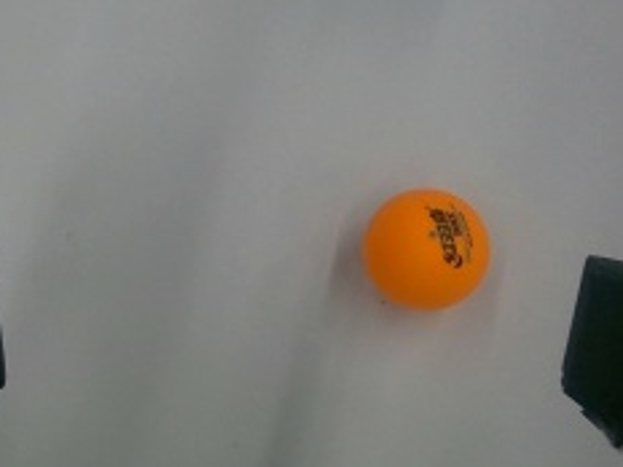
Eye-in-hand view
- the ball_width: 3.8 cm
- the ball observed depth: 17.7 cm
